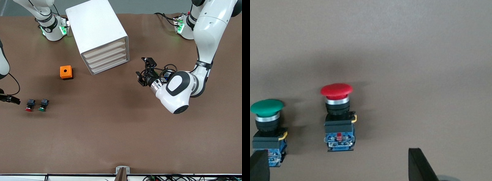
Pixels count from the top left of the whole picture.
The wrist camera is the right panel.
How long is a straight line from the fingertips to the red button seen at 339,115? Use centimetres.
13.1 centimetres.
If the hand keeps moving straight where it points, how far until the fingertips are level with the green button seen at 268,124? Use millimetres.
123 millimetres.
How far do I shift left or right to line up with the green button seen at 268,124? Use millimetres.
93 millimetres to the left.
